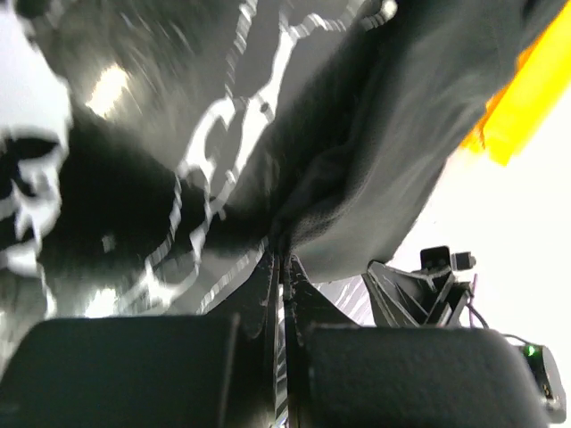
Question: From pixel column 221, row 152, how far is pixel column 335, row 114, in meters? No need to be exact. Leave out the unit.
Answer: 0.06

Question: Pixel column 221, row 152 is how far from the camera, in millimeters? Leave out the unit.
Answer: 102

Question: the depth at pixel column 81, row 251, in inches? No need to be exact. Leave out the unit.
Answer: 3

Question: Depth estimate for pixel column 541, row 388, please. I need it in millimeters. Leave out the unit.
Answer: 321

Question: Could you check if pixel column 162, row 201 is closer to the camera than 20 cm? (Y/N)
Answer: Y

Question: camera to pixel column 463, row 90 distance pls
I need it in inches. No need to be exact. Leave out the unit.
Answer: 9

